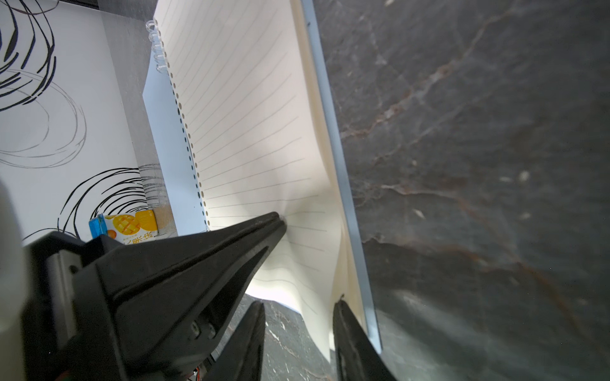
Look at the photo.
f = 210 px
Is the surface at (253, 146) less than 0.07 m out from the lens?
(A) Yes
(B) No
(B) No
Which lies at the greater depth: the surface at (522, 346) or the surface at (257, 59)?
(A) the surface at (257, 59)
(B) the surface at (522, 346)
(A) the surface at (257, 59)
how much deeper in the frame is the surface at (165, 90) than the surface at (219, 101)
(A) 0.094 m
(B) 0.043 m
(A) 0.094 m
